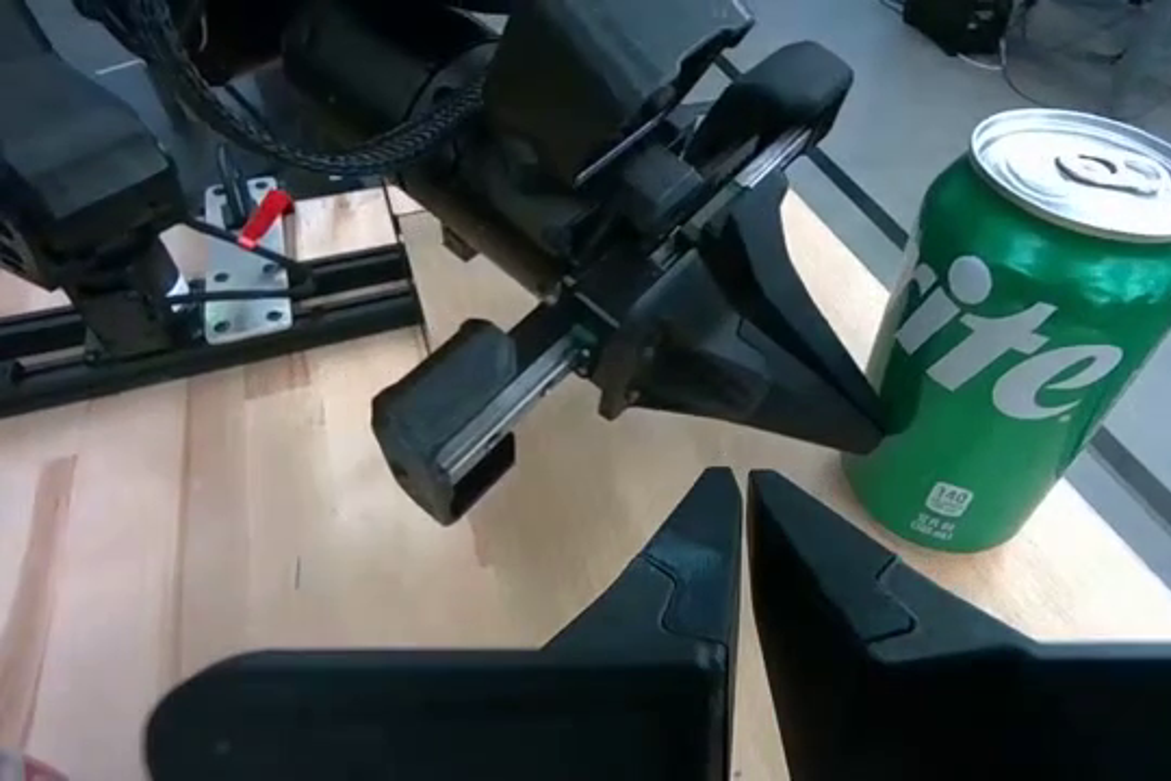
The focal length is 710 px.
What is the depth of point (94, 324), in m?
0.41
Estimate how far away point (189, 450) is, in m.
0.41
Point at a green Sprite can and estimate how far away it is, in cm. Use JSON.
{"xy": [1048, 285], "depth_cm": 14.8}
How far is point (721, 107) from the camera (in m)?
0.21
